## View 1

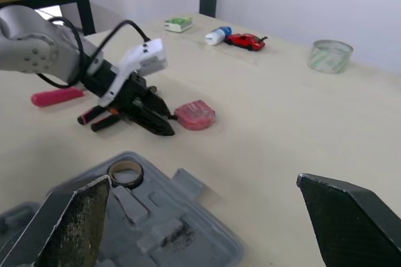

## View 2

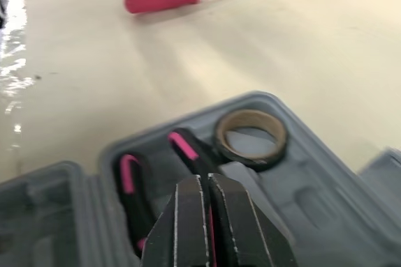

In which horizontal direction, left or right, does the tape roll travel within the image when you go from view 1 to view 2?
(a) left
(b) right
b
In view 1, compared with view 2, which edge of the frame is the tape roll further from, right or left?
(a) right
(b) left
a
